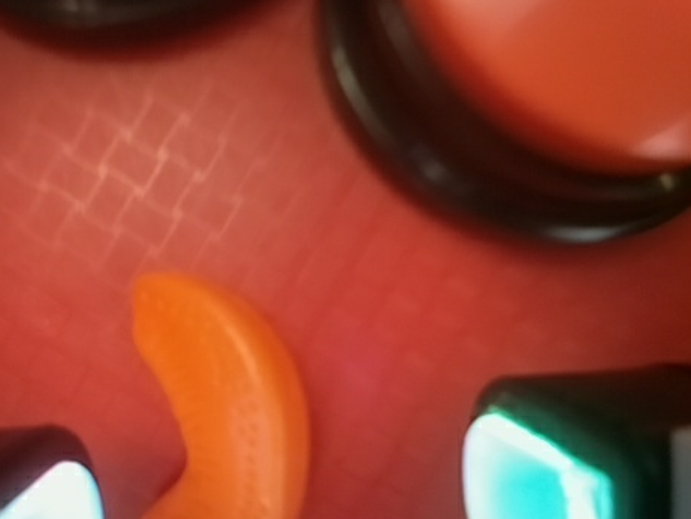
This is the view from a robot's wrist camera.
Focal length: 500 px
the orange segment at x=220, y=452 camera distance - 7 cm
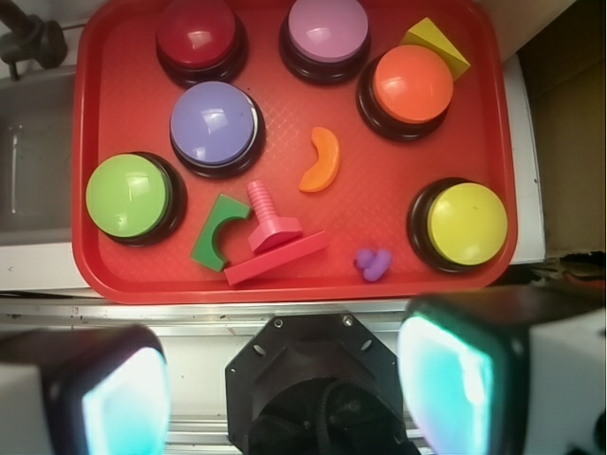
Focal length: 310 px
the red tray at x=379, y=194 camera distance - 29 cm
